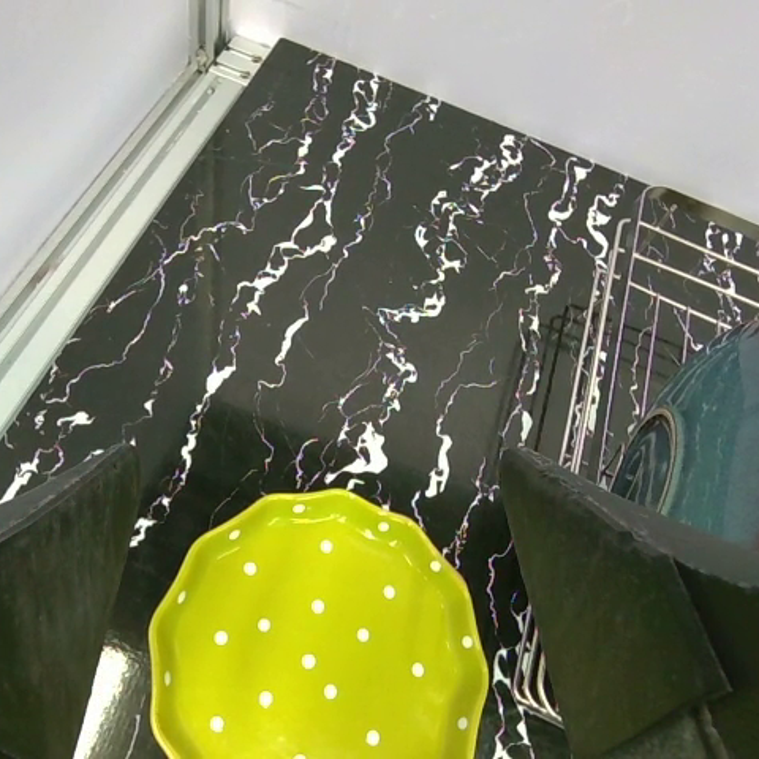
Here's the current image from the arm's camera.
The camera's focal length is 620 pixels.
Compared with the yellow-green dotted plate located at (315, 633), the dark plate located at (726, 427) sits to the right in the photo.
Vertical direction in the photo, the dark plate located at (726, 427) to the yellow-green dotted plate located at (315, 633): down.
